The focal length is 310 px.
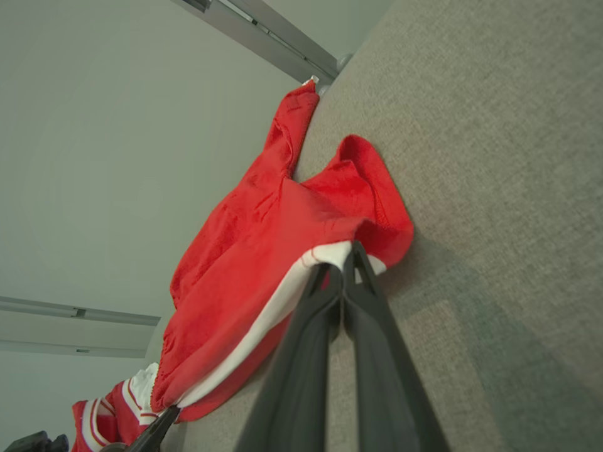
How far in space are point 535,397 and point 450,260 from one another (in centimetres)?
5.4

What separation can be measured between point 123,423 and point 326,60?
588 mm

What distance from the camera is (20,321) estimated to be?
82.1 cm

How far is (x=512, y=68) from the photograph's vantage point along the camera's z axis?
12.4 cm

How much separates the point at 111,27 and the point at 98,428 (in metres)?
0.518

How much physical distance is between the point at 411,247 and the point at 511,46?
10.1cm

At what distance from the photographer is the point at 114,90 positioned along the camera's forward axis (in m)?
0.499

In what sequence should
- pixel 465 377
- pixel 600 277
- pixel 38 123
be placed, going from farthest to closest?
pixel 38 123, pixel 465 377, pixel 600 277

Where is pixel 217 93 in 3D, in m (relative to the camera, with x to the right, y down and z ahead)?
(-0.139, -0.221, 0.523)

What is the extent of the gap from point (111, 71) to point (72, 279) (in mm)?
558

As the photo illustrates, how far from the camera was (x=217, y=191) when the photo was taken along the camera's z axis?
2.193ft

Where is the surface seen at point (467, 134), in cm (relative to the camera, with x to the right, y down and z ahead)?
(7.5, -4.2, 13.3)

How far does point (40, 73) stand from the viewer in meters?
0.469

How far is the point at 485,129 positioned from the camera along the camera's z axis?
0.415ft

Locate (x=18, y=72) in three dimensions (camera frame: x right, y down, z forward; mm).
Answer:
(-408, -222, 460)

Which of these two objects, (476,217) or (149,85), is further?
(149,85)

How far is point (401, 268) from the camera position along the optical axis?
0.141 m

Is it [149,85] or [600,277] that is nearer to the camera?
[600,277]

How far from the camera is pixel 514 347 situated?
0.316ft

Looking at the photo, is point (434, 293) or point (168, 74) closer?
point (434, 293)

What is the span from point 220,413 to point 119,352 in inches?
31.31

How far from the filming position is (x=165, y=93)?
0.512 meters

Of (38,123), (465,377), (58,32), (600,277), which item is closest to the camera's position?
(600,277)
